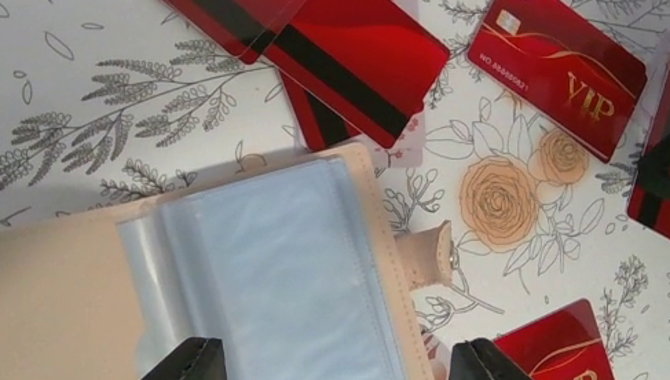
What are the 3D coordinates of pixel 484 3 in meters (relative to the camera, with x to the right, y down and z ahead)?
(0.067, -0.084, 0.264)

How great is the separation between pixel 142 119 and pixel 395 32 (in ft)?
0.352

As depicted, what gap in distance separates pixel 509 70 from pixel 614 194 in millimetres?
77

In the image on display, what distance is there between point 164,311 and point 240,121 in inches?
2.89

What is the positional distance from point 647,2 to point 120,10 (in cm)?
25.1

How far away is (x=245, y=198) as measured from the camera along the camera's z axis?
0.690ft

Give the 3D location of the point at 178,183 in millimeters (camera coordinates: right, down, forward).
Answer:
(-57, -2, 216)

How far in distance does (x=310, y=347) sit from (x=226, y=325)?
0.102 ft

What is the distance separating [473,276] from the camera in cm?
25.1

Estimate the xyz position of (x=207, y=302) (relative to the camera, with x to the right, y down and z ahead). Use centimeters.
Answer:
(-4.4, 3.8, 20.7)

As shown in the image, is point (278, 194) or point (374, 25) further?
point (374, 25)

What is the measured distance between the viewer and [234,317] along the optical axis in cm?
20.8

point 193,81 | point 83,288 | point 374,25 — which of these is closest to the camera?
point 83,288

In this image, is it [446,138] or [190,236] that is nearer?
[190,236]

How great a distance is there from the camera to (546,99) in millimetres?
267

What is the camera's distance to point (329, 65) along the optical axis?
0.234 metres

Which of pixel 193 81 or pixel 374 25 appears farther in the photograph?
pixel 374 25

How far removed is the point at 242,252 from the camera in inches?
8.25

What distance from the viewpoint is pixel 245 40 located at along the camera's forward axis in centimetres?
22.3

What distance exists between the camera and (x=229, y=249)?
0.682ft

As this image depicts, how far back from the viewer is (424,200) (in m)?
0.246

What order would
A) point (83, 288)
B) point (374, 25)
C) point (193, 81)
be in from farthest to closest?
1. point (374, 25)
2. point (193, 81)
3. point (83, 288)

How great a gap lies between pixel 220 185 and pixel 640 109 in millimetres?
206
